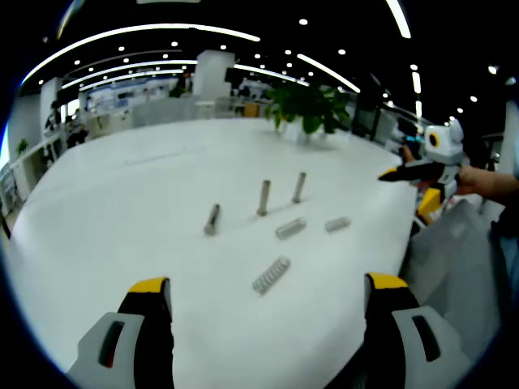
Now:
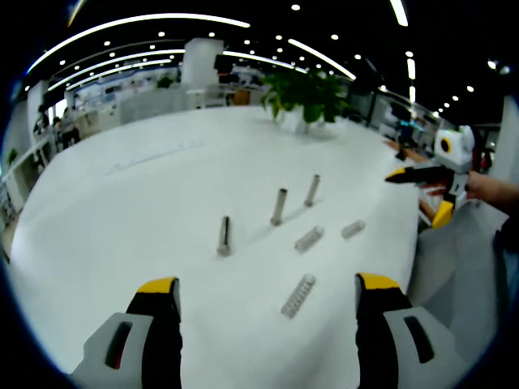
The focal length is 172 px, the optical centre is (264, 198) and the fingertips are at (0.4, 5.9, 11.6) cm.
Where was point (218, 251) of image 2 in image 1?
[205, 231]
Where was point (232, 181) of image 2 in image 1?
[228, 179]
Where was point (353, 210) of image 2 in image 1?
[342, 209]
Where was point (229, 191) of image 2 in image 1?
[223, 187]
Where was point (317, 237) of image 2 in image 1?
[299, 228]
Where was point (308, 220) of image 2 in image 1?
[293, 214]
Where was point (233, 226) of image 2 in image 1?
[222, 214]
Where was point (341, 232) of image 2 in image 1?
[325, 225]
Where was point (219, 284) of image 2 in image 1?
[201, 258]
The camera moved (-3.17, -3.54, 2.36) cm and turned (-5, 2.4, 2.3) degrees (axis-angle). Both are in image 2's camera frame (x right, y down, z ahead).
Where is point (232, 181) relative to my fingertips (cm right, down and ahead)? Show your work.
Match in image 1: (228, 179)
Lens distortion: small
Corrected for the turn = (228, 179) rotated by (5, -2.4, -2.3) degrees = (219, 165)
Shift in y = 165 - 181 = -16 px
Pixels from centre = 165 - 198 = -33 px
Depth = (focal length · move down - pixels from centre · move ahead) / shift = (172 · (-3.54) - (-33) · 2.36) / (-16) = (-608.88 - (-77.88)) / (-16) = -531 / (-16) = 33.2 cm
Right of the camera = (x - centre x) · depth / focal length = (232 - 264) · 33.2 / 172 = -6.2 cm
Down from the camera = (y - centre y) · depth / focal length = (181 - 198) · 33.2 / 172 = -3.3 cm
From the fingertips = (right, down, depth) - fingertips = (-6.2, -3.3, 33.2) - (0.4, 5.9, 11.6) = (-6.6, -9.2, 21.6) cm
Between the fingers? no
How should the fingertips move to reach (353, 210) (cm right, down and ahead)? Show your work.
Match in image 1: (342, 209)
Lens distortion: too large to triangulate
Estimated depth ≈ 30.2 cm
Right of the camera ≈ 17.4 cm
Down from the camera ≈ 2.3 cm
From the fingertips = (right, down, depth) - fingertips = (17.4, 2.3, 30.2) - (0.4, 5.9, 11.6) = (17.0, -3.6, 18.6) cm
Between the fingers? no
